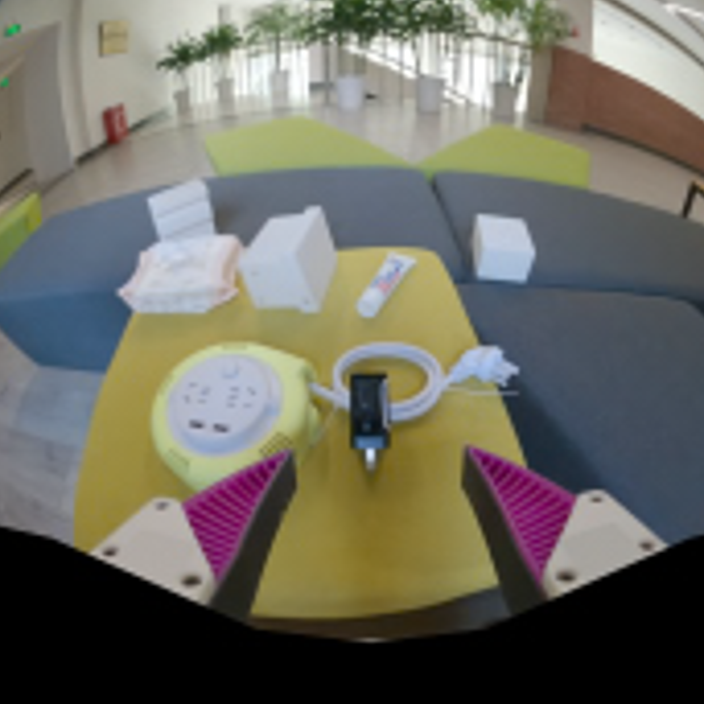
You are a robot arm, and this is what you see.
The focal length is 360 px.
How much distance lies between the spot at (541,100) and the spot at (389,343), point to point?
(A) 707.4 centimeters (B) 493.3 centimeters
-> (B) 493.3 centimeters
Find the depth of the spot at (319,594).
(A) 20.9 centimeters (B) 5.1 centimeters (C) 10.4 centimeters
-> (A) 20.9 centimeters
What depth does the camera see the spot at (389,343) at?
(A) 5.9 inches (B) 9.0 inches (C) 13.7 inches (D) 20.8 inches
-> (C) 13.7 inches
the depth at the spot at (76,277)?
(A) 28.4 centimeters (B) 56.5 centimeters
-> (B) 56.5 centimeters
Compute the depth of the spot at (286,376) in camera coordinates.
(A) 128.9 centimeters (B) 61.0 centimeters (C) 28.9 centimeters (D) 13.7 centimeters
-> (C) 28.9 centimeters
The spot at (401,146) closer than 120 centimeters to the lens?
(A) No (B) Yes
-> (A) No
